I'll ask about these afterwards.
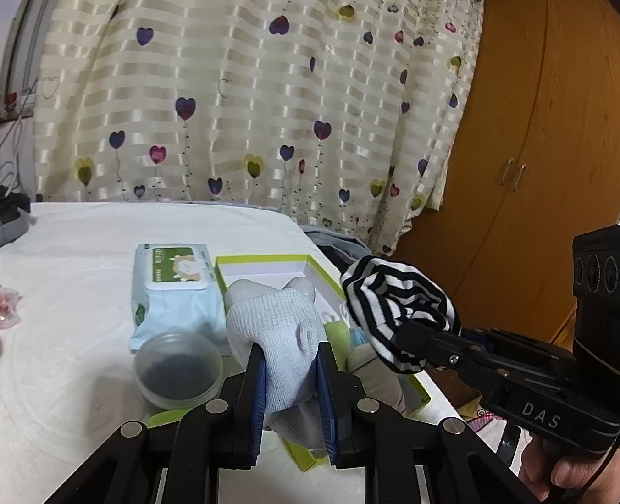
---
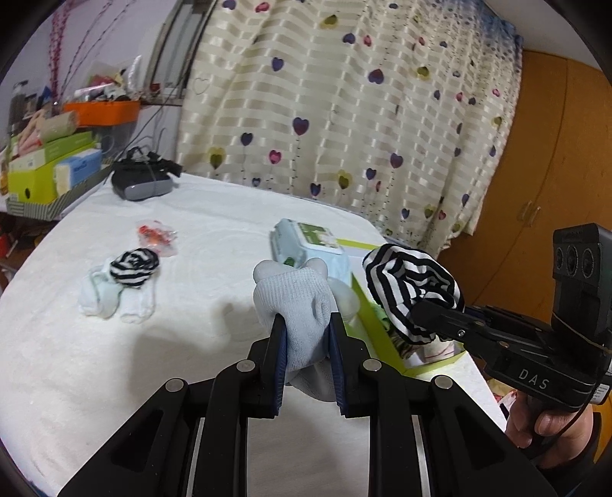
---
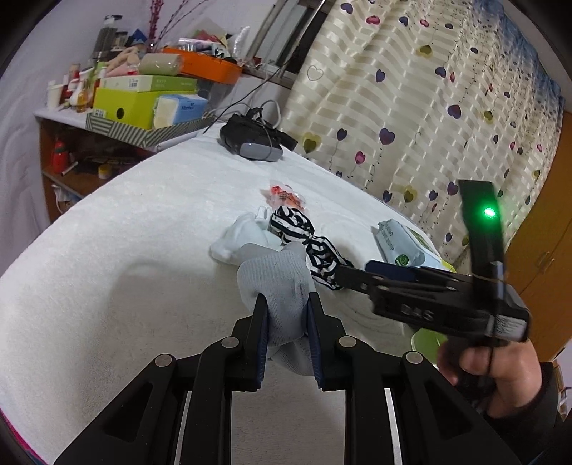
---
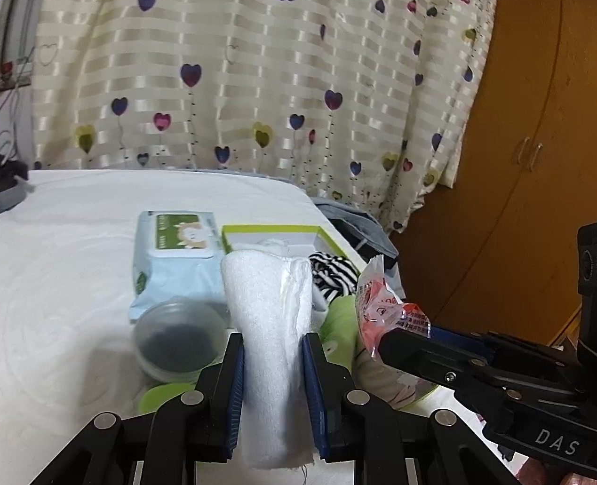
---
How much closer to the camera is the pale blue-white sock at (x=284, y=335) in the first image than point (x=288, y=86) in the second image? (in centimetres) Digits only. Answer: 50.5
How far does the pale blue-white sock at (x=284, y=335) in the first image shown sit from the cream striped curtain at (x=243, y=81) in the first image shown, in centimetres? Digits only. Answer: 72.1
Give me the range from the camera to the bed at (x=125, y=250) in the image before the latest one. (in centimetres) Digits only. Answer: 16.1
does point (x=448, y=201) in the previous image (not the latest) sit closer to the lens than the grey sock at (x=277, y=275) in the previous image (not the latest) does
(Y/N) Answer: N
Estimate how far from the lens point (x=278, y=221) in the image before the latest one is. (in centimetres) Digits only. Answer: 20.8
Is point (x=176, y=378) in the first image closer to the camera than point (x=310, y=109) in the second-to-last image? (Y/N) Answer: Y
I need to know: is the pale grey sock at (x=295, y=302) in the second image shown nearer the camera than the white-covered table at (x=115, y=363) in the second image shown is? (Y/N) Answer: Y
